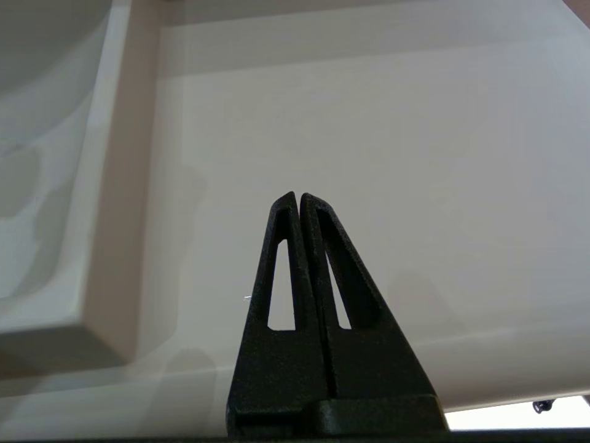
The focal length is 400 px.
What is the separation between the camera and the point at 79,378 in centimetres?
19.9

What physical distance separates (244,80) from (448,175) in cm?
17.4

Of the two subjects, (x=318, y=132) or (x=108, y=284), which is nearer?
(x=108, y=284)

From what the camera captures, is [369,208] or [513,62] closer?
[369,208]

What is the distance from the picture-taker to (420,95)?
0.308 m

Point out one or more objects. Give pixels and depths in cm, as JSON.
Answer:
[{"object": "counter", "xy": [401, 153], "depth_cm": 27.7}]

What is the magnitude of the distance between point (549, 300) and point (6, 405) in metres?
0.290

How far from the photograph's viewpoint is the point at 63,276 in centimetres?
17.1

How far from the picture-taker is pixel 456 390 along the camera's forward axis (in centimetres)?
19.8

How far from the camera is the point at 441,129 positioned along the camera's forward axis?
288 millimetres

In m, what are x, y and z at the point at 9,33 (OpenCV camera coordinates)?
(-0.268, -0.176, 0.356)

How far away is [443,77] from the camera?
1.039ft

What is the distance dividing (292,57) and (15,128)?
259 millimetres

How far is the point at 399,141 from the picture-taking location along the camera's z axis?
28.3 cm

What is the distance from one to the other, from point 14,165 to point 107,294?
21.5 centimetres

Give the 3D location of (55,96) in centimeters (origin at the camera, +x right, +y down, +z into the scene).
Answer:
(-22.6, -11.7, 36.0)

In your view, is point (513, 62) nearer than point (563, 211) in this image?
No

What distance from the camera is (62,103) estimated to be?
1.155ft
